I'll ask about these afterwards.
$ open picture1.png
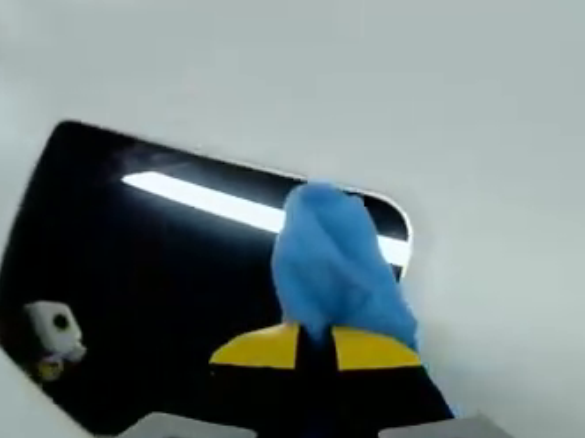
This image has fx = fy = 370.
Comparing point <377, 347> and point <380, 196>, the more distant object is point <380, 196>.
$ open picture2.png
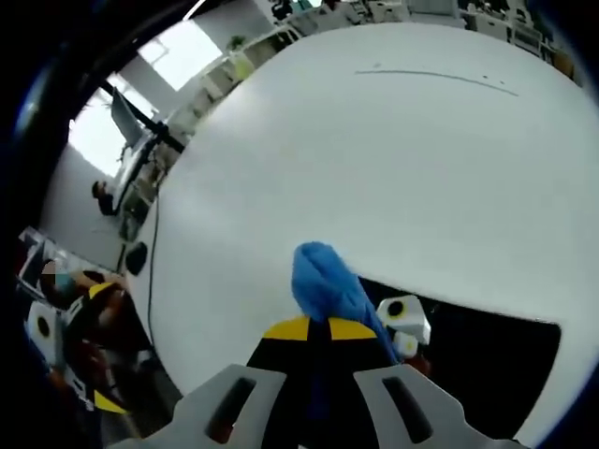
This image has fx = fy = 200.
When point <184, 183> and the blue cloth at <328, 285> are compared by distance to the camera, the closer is the blue cloth at <328, 285>.
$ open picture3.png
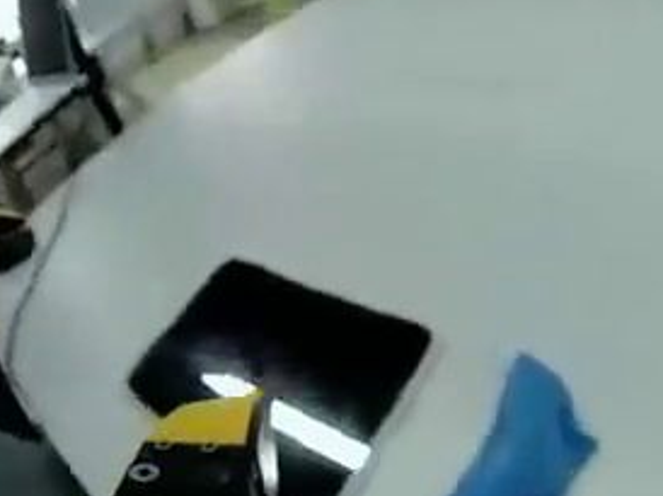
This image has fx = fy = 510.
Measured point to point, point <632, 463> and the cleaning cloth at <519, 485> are 7 cm apart.
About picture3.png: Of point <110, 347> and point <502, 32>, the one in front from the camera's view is point <110, 347>.
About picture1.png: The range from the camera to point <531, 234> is 13 cm.
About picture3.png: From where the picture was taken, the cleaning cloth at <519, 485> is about 22 cm away.
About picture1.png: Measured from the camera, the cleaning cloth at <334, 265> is 12 cm away.
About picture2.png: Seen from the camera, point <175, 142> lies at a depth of 62 cm.
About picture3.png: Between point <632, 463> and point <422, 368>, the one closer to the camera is point <632, 463>.
